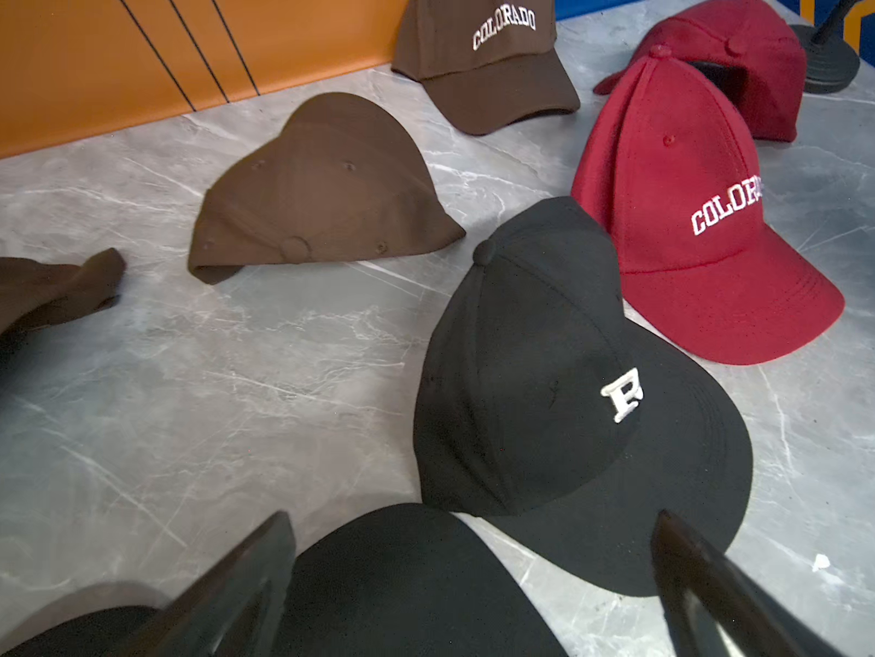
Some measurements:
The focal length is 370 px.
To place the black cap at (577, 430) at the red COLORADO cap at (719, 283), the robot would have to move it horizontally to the right in the image.
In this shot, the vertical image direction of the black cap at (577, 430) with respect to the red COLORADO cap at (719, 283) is down.
